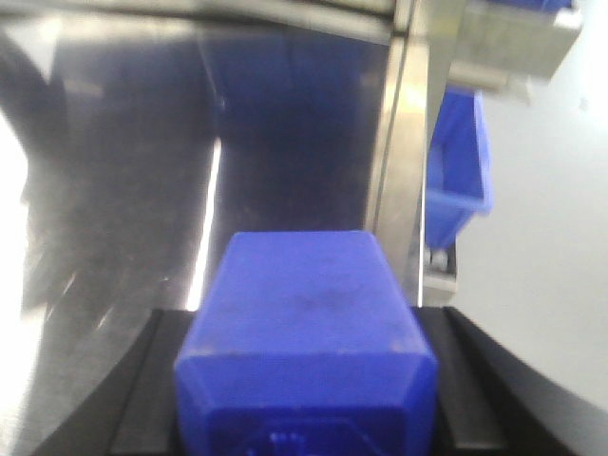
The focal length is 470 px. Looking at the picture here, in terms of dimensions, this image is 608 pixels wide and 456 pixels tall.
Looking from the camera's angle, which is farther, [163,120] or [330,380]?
[163,120]

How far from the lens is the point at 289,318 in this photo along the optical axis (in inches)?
3.24

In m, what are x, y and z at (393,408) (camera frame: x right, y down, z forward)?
(0.012, 0.027, 0.066)

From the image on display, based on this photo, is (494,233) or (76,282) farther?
(494,233)

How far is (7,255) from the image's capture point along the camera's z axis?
1.032 ft

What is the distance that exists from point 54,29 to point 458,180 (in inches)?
29.40

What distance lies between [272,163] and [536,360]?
3.243 feet

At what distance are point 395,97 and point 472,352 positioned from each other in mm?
346

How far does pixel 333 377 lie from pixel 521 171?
1.349 metres

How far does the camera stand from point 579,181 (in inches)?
49.19

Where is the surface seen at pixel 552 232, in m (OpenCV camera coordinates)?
(0.600, 0.050, 1.149)

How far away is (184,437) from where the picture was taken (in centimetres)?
7.2

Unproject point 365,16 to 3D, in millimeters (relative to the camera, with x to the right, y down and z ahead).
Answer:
(63, -203, 492)

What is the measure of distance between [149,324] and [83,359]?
0.660ft

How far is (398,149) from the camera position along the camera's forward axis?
367 millimetres

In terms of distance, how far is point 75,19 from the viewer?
498 millimetres

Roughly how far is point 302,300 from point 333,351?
17mm

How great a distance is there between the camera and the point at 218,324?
0.267ft

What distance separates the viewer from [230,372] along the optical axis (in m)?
0.071

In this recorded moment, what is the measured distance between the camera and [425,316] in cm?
10.2

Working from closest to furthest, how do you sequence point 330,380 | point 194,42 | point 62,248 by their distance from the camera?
point 330,380, point 62,248, point 194,42

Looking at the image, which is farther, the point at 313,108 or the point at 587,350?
the point at 587,350

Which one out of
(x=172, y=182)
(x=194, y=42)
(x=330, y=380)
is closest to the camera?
(x=330, y=380)
